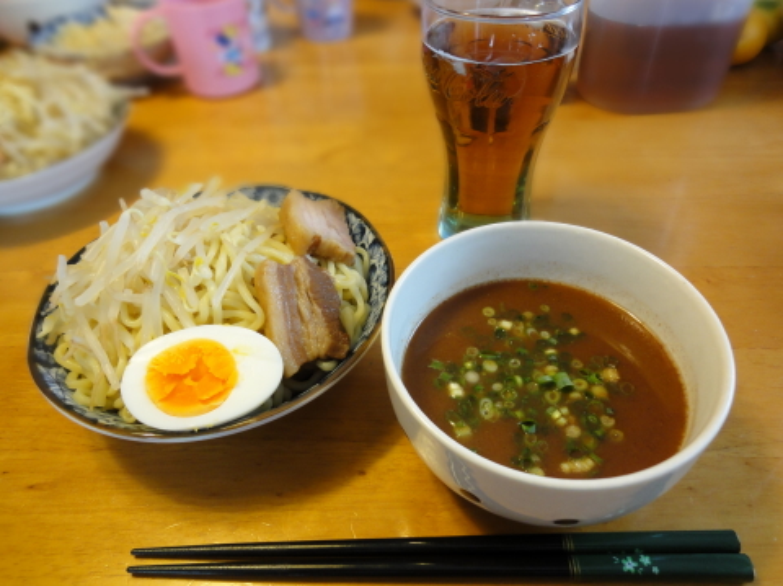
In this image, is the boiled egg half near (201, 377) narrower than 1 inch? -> nope
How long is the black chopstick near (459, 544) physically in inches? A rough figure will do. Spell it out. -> eight inches
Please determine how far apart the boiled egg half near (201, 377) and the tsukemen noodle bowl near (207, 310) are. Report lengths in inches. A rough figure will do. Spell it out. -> two inches
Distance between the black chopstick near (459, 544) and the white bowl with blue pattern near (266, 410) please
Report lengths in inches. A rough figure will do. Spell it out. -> three inches
